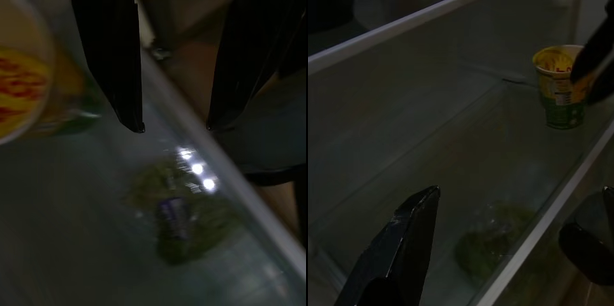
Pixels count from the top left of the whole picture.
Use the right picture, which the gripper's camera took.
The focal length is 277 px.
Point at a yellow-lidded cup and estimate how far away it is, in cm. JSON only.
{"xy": [558, 89], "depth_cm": 36.8}
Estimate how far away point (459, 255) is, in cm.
45.1
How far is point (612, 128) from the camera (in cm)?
40.6
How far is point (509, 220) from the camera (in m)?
0.480
